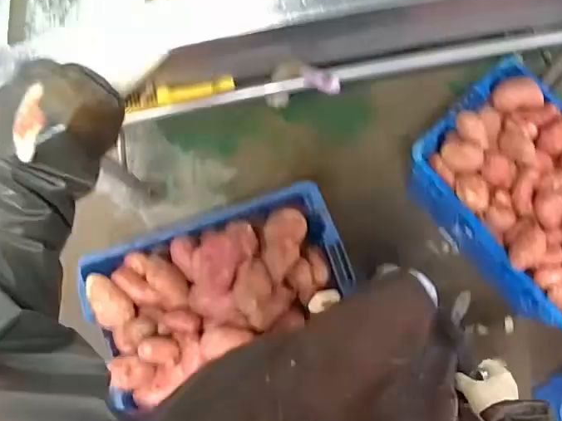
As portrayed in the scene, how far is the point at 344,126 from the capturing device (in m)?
1.36

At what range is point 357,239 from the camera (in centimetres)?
138.7

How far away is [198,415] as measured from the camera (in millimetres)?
326

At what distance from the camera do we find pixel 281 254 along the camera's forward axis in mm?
1062

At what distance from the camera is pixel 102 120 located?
36.7 centimetres

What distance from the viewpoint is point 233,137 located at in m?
1.44

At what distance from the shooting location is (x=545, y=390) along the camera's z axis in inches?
47.26
